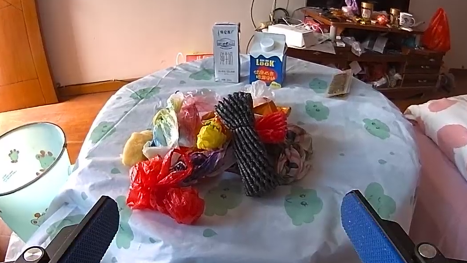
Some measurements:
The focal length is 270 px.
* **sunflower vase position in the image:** not found
* **white milk carton position in the image:** column 226, row 53
* **blue carton pixel:** column 267, row 65
